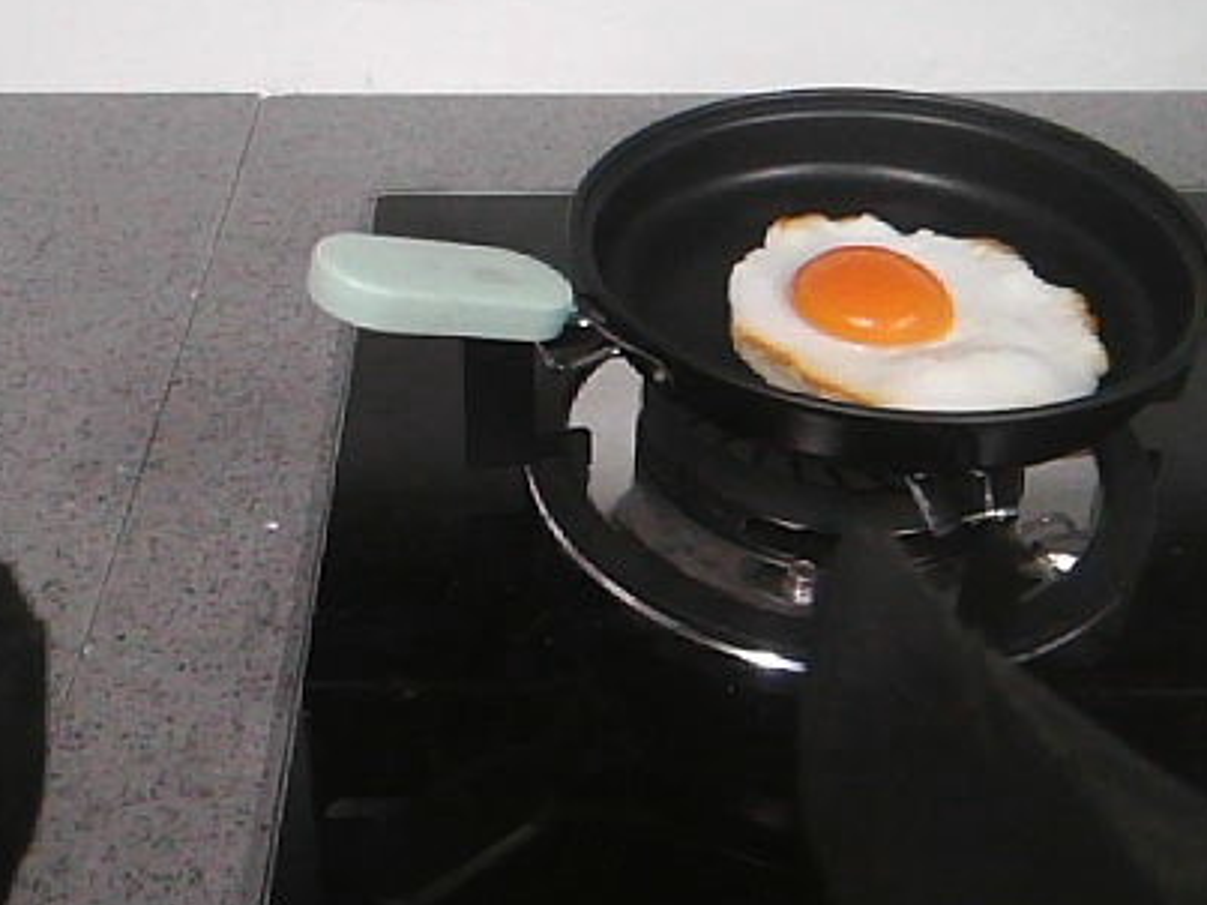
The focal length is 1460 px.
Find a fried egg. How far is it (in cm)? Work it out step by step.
Position in the image: (861, 310)
Edge pixels: (728, 286), (1103, 349)
Apparent size = √((1103 − 728)² + (349 − 286)²) = 380 px
Physical size ≈ 9.4 cm
Distance = focal length × physical size ÷ apparent size = 1460 × 9.4 ÷ 380 = 36.1 cm
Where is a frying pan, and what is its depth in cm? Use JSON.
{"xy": [675, 205], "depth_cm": 44.0}
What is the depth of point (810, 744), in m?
0.119
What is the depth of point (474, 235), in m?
0.562
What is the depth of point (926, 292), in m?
0.379
